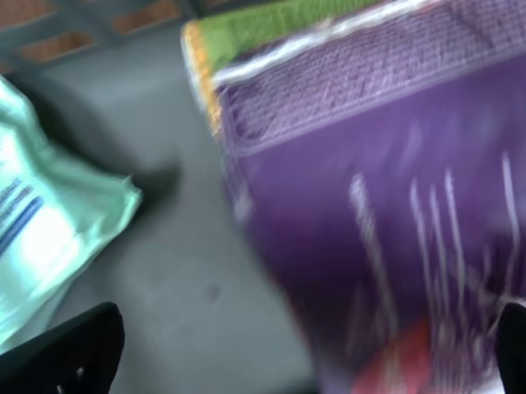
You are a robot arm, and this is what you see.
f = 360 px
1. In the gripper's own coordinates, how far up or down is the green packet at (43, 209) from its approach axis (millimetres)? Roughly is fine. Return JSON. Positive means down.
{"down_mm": -8}
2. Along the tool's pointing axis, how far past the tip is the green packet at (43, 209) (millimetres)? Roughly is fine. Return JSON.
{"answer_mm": 50}
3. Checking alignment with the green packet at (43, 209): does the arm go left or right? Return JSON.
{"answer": "left"}
